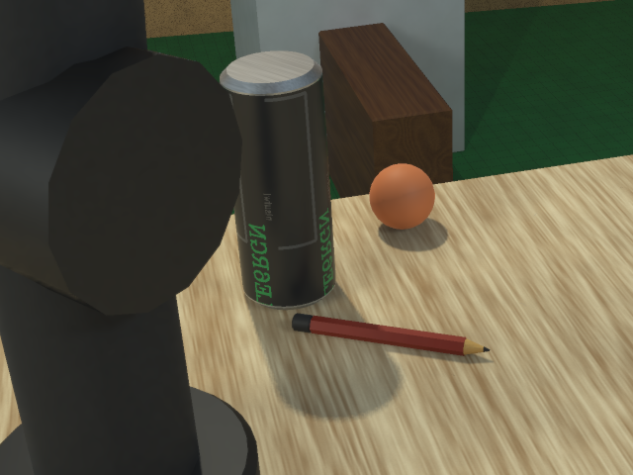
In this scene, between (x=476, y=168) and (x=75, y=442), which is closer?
(x=75, y=442)

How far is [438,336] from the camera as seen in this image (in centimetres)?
57.4

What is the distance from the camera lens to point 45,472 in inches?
17.15

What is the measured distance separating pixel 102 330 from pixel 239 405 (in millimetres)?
165

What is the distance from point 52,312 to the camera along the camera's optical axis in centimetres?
39.0

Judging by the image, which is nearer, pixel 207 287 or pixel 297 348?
pixel 297 348

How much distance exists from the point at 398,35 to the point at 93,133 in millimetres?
1988

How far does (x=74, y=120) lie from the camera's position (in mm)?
336

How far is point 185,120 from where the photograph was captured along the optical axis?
374 mm

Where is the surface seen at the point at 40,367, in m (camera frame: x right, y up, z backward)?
(-0.100, -0.047, -0.405)

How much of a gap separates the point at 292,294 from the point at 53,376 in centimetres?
22.3

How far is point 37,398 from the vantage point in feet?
1.360

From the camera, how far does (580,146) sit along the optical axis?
2425mm

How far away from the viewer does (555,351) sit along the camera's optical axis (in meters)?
0.572

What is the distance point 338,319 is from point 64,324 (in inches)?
8.85

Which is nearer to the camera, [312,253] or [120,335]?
[120,335]

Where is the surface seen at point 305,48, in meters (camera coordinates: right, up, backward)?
(-0.023, 0.378, -2.256)
